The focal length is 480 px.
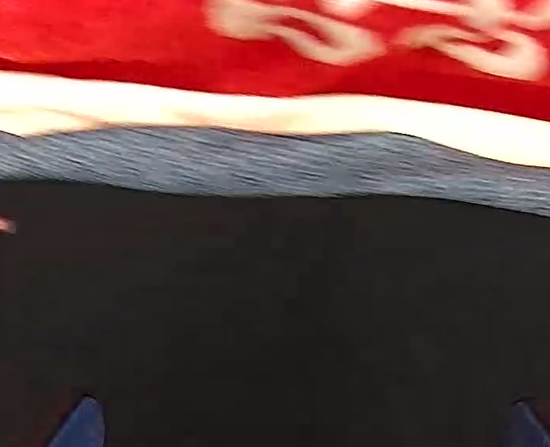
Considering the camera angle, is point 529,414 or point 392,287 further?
point 392,287

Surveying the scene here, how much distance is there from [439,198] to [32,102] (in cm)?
17.4

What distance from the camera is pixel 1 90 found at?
18.4 cm

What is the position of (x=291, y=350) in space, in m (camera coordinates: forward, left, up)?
(0.163, -0.006, -0.043)

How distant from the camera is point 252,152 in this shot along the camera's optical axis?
18.8 cm

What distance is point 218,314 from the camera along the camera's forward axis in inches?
6.58

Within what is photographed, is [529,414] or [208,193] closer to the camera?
[529,414]

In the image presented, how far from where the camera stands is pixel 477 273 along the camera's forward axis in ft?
0.57

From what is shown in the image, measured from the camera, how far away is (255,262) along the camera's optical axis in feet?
0.58

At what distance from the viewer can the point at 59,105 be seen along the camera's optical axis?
0.19 meters

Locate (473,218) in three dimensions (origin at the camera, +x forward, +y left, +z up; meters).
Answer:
(0.185, -0.080, 0.003)

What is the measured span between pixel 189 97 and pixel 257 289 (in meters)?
0.08

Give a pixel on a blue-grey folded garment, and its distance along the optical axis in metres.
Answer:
[219,160], 0.188 metres

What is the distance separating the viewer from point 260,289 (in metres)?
0.17

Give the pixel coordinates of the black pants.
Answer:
(313, 349)

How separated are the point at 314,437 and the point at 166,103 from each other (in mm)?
138

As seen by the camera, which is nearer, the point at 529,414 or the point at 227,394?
the point at 529,414

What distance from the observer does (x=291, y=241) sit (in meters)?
0.18

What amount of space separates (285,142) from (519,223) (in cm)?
10.1
